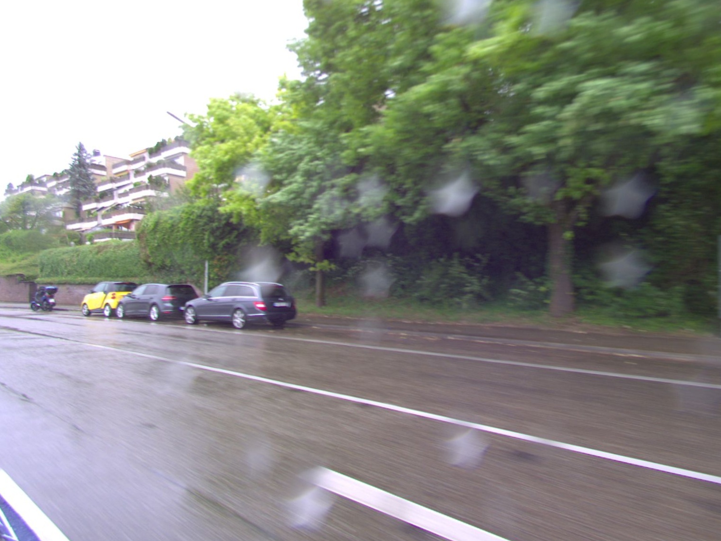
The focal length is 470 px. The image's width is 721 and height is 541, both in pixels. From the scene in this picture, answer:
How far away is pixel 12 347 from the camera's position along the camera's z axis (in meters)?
11.0

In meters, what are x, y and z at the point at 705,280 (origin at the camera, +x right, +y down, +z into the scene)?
(10.36, 0.29, 13.98)

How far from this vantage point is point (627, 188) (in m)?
17.3

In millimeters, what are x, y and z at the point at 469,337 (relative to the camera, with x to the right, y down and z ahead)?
(2808, 1686, 12137)

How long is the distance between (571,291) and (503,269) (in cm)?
455

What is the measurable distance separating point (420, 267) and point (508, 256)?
5.72 meters

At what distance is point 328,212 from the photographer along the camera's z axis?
13684mm

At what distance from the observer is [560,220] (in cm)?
1386

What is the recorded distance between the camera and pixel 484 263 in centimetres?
1705

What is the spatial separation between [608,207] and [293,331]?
11592 mm

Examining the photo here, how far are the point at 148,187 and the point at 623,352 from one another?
53.3 meters

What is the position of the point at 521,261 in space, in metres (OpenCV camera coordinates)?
(5.78, -0.32, 16.84)

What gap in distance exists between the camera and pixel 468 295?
1713 cm

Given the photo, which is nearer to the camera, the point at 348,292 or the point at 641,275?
the point at 641,275

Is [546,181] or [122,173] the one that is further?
[122,173]

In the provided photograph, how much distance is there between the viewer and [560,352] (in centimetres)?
970

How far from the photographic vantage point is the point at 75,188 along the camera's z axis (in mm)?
69562

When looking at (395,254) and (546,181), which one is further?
(395,254)

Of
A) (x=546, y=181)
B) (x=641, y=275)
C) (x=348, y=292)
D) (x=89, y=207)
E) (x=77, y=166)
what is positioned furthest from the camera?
(x=77, y=166)

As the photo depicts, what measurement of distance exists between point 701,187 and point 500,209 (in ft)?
18.6

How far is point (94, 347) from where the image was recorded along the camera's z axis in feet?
36.3

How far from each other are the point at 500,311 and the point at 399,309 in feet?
14.6

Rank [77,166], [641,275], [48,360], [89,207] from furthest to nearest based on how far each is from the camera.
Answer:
[77,166] → [89,207] → [641,275] → [48,360]
